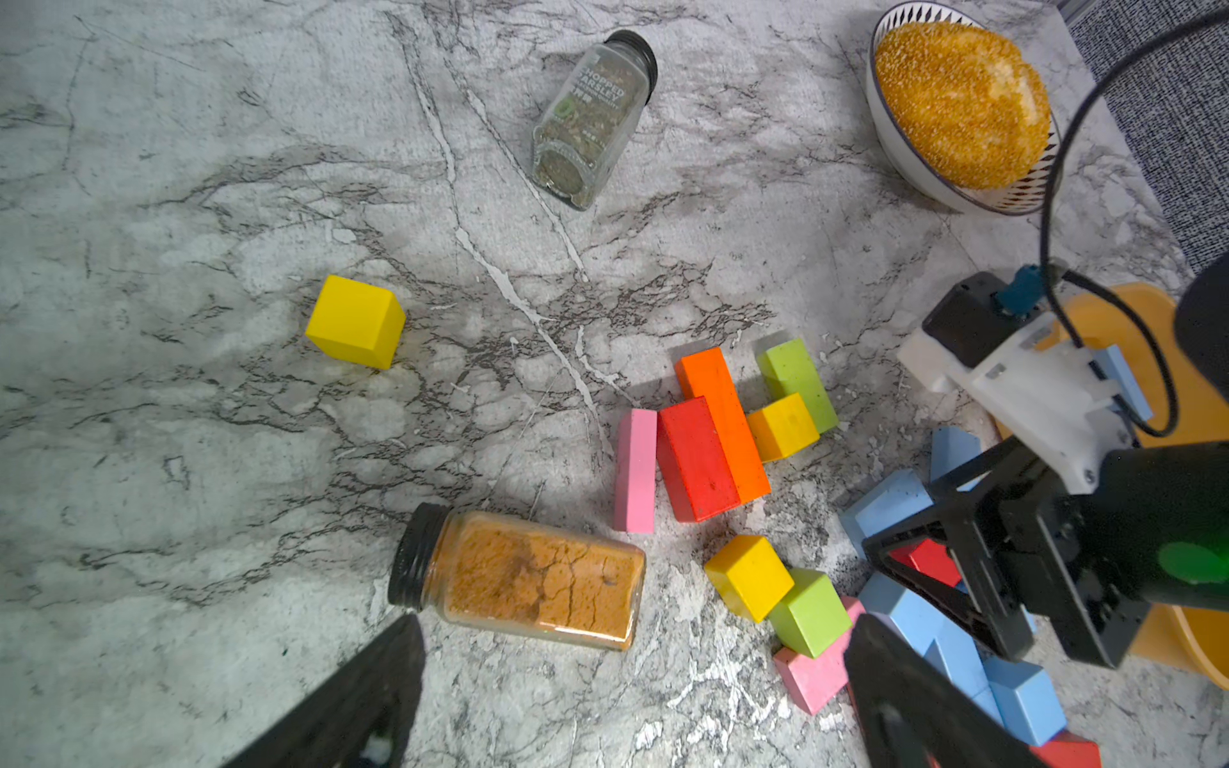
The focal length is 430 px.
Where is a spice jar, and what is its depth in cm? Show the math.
Pixel: (506, 574)
Opposite edges: (395, 556), (640, 595)
Apparent size = sqrt((640 - 395)^2 + (595 - 556)^2) = 248 px
Actual size ≈ 10.3 cm
Distance from the camera = focal length * actual size / apparent size = 430 * 10.3 / 248 = 17.9 cm
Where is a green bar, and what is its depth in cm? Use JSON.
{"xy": [787, 366], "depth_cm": 27.3}
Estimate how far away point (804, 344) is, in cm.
28.1
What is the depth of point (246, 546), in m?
0.191
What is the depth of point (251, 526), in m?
0.193
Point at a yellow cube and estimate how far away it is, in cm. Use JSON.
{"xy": [356, 324], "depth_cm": 19.8}
